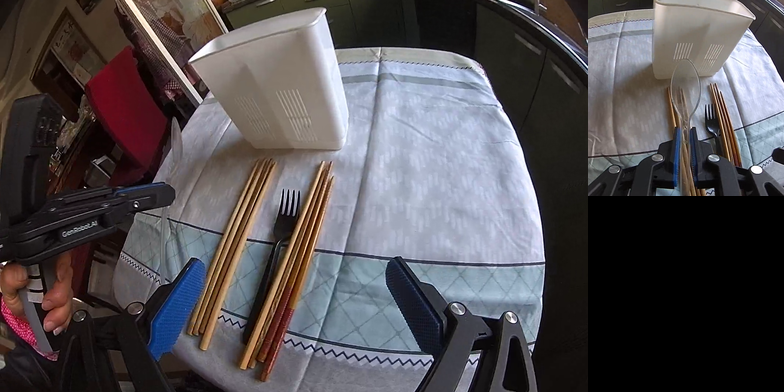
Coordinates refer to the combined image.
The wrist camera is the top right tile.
The segment joining the white utensil holder seen at (697, 25) and the spot at pixel (724, 118) has a length of 6.7 inches.
From the lens, the spot at pixel (650, 173) is about 2.4 inches away.
The white utensil holder seen at (697, 25) is at a depth of 6.2 inches.
The distance between the lens and the round table seen at (600, 90) is 8.8 inches.
Out of the spot at pixel (613, 160) and the black plastic fork seen at (711, 119), closest to the camera is the spot at pixel (613, 160).
The estimated depth of the spot at pixel (762, 162) from the camera is 8.9 inches.
